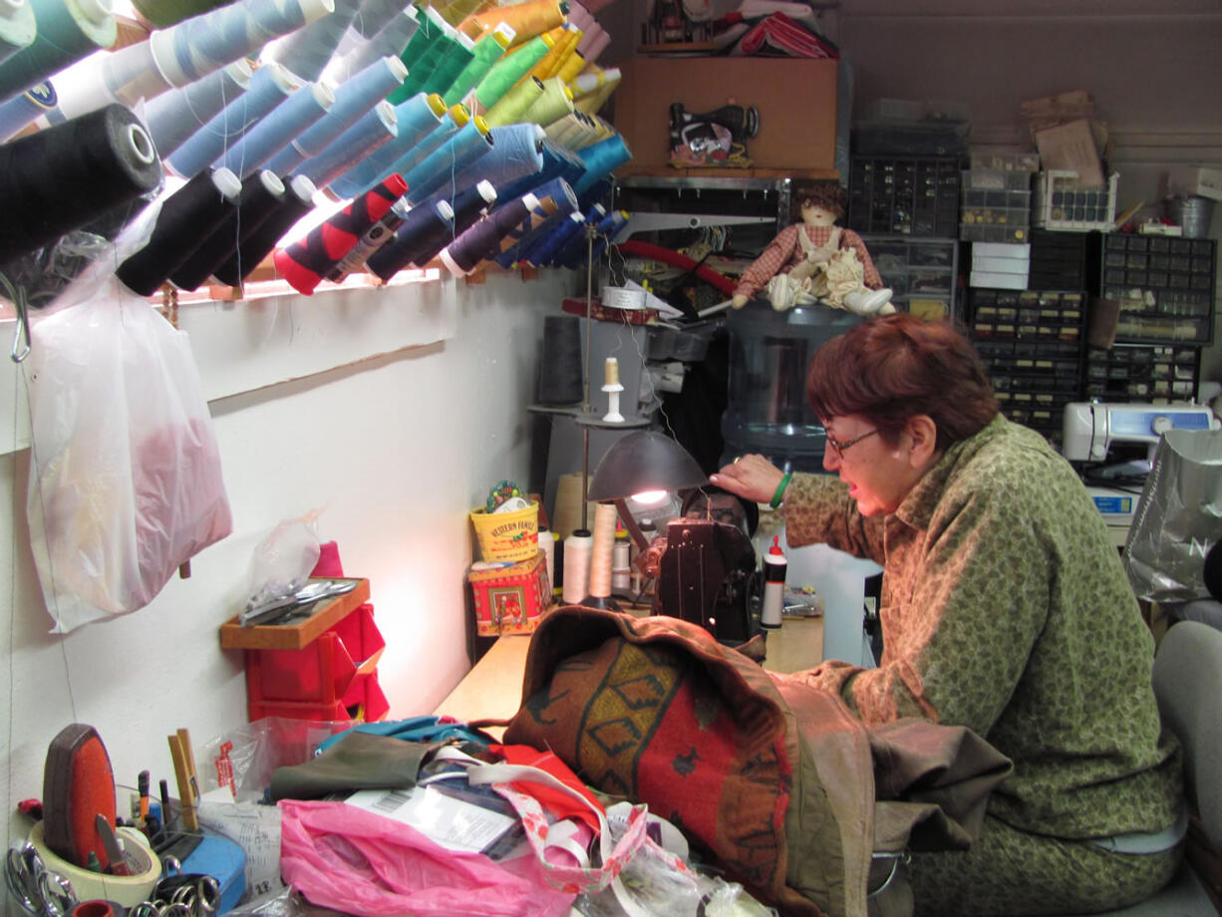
the squeeze bottle with red cap at (773,584) overall length = 0.13 m
the cardboard box at (741,85) overall length = 0.44 m
true distance the squeeze bottle with red cap at (773,584) to the cardboard box at (741,85) = 1.26 m
the cardboard box at (741,85) or the small parts organizer bin at (314,663) farther away = the cardboard box
nearer the camera, the squeeze bottle with red cap at (773,584) or the blue thread spool at (340,114) = the blue thread spool
